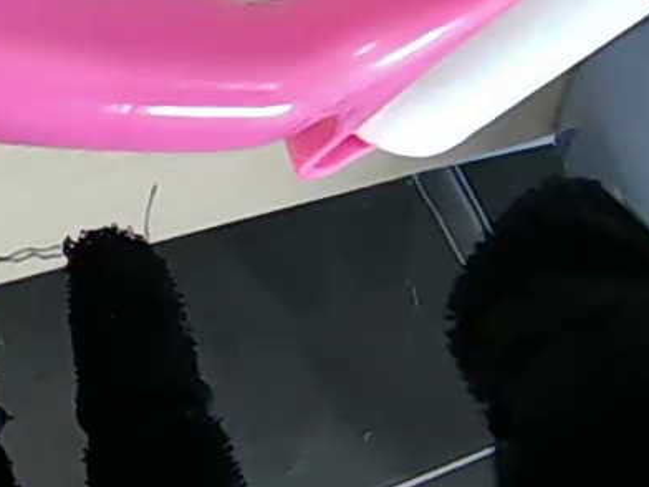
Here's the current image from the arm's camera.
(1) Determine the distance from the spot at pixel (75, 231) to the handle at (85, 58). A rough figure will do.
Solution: 9 inches
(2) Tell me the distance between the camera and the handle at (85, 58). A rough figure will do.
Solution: 4 inches
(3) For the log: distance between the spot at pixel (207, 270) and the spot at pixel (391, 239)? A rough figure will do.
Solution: 5 inches
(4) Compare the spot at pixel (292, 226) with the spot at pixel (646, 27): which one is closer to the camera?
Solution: the spot at pixel (646, 27)
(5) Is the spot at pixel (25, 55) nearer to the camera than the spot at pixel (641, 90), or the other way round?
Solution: the spot at pixel (25, 55)
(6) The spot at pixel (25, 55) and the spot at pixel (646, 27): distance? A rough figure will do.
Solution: 11 inches
